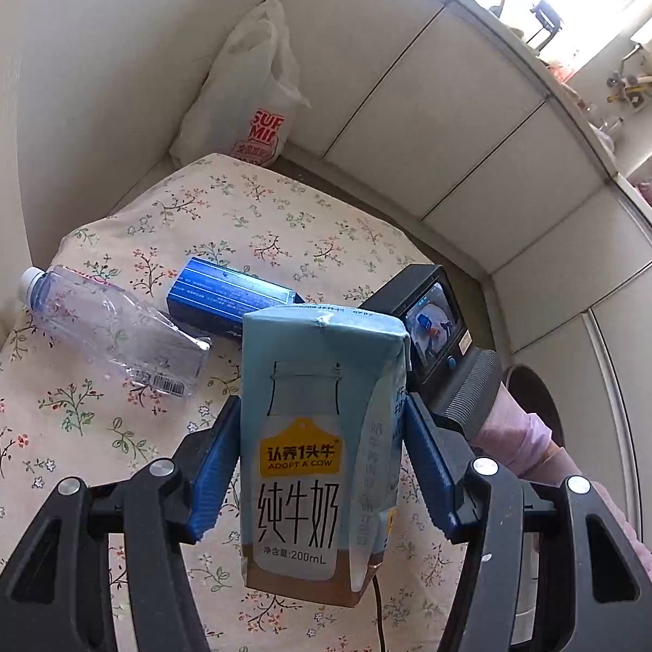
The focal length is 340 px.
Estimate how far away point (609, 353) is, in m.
0.669
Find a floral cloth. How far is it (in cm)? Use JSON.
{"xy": [51, 417], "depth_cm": 19.0}
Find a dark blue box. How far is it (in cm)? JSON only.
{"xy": [211, 297], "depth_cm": 27.8}
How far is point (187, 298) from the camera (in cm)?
26.8
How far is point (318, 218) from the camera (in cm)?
49.3
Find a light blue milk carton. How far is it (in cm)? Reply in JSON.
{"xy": [323, 371], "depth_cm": 9.7}
